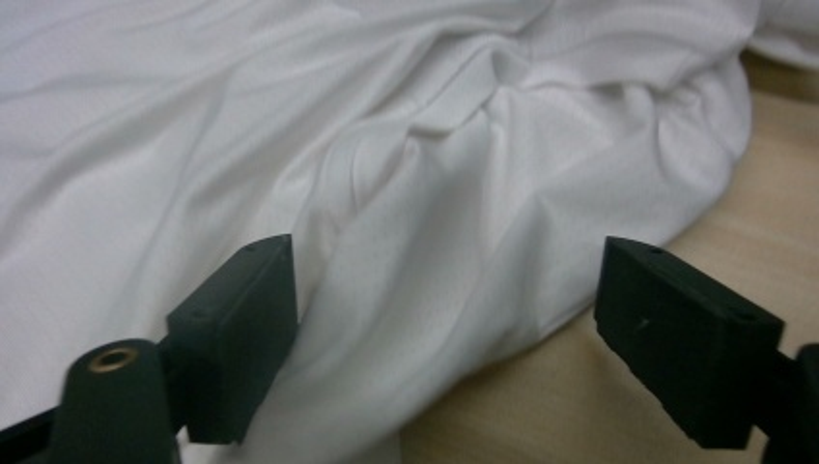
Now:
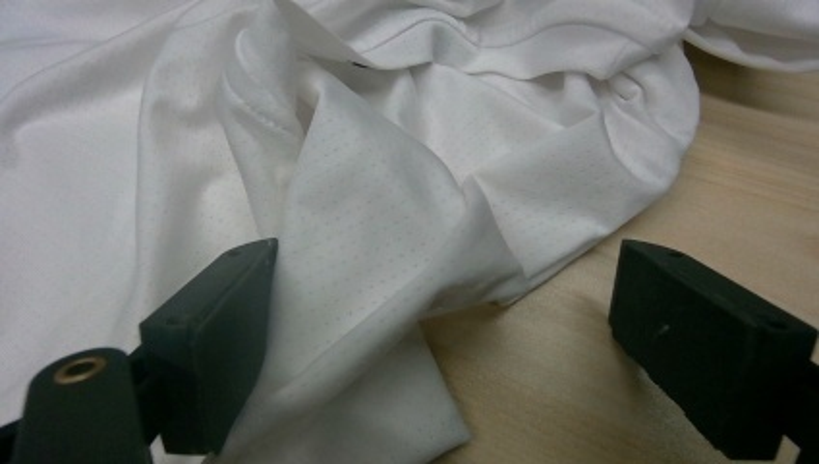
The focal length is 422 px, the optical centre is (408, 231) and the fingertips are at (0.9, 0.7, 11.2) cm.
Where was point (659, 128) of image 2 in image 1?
[716, 135]
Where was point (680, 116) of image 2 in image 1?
[736, 123]
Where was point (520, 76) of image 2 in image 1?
[576, 83]
